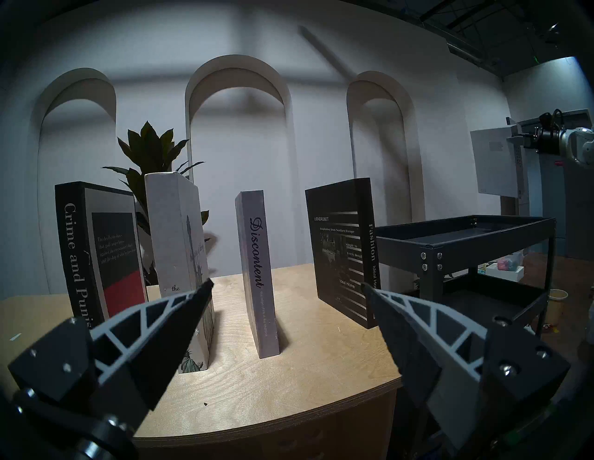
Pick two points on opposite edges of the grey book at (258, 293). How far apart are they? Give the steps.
Actual size ≈ 23.8 cm
Opposite edges: (248, 191), (265, 357)
Apparent size = √((265 - 248)² + (357 - 191)²) = 167 px
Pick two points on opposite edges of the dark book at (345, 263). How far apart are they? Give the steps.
Actual size ≈ 24.6 cm
Opposite edges: (337, 182), (351, 318)
Apparent size = √((351 - 337)² + (318 - 182)²) = 137 px
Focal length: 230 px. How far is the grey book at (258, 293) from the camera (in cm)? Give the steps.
Distance from the camera = focal length × actual size / apparent size = 230 × 23.8 / 167 = 32.8 cm
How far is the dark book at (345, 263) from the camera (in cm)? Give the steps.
Distance from the camera = focal length × actual size / apparent size = 230 × 24.6 / 137 = 41.3 cm
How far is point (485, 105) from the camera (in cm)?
272.4
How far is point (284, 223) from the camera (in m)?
1.91
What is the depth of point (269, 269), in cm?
30.9
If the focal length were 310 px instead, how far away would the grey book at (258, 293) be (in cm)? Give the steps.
Distance from the camera = focal length × actual size / apparent size = 310 × 23.8 / 167 = 44.2 cm
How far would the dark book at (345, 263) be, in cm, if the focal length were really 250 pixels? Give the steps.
Distance from the camera = focal length × actual size / apparent size = 250 × 24.6 / 137 = 44.9 cm
